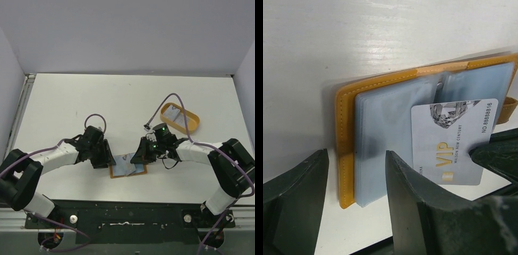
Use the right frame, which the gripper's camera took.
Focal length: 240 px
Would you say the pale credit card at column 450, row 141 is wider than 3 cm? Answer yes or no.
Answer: Yes
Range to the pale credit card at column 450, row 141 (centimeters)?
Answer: 17.1 cm
